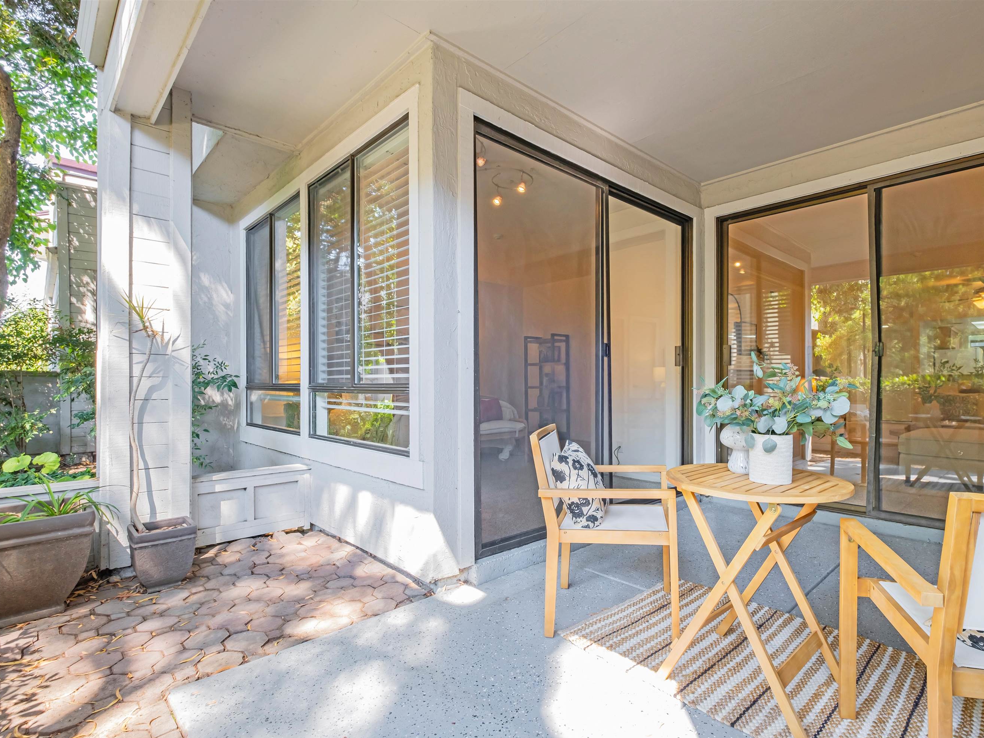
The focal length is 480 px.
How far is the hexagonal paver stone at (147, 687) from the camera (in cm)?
156.0
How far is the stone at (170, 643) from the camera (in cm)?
184.5
